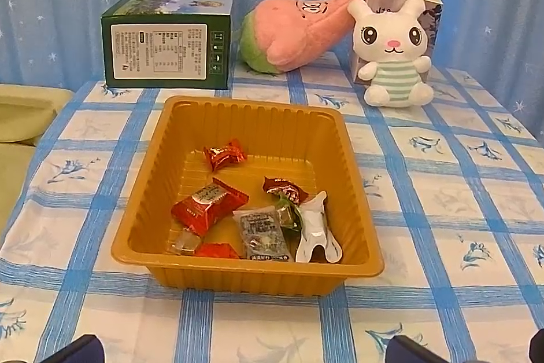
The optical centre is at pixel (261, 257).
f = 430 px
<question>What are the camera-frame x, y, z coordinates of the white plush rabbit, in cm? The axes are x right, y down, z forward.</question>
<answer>(22.5, -29.8, 59.6)</answer>
